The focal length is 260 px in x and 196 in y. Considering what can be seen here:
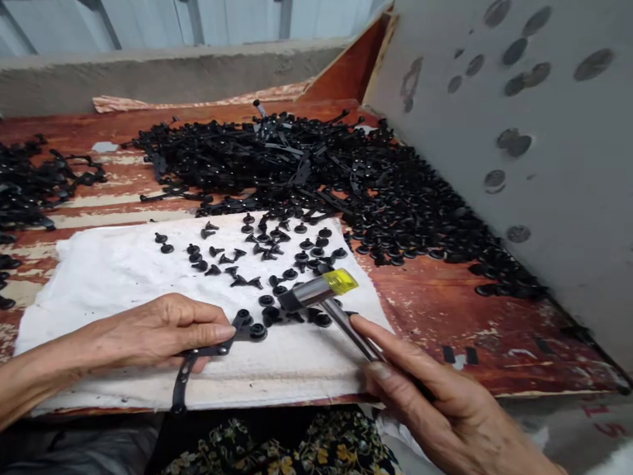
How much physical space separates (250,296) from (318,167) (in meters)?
0.275

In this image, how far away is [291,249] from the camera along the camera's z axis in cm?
30.6

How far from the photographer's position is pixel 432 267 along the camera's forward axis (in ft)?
1.119

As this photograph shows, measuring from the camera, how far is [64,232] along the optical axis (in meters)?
0.296

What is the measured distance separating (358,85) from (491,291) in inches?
26.31

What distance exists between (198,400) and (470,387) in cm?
19.6

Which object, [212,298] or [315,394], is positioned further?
[212,298]

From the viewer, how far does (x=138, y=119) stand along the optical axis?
0.568 metres

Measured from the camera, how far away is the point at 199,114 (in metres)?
0.605

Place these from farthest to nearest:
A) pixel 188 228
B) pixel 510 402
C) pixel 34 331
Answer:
pixel 510 402
pixel 188 228
pixel 34 331

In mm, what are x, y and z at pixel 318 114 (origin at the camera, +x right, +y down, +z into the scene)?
(-4, -361, 633)

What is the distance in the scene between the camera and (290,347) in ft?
0.725

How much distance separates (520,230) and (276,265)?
27.7 cm

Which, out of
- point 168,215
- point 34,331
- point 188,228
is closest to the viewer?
point 34,331

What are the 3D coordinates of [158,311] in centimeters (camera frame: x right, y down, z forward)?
(-11.2, 7.0, 15.7)

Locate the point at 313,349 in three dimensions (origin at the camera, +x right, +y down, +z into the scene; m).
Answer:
(-0.002, 0.132, 0.224)

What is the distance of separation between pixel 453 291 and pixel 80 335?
35.0 centimetres

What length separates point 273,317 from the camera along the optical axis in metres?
0.237

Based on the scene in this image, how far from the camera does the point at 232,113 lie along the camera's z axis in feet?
2.009

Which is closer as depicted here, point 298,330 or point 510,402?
point 298,330

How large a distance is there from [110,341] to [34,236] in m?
0.325

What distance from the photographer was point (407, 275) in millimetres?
326

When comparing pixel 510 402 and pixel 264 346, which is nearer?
pixel 264 346
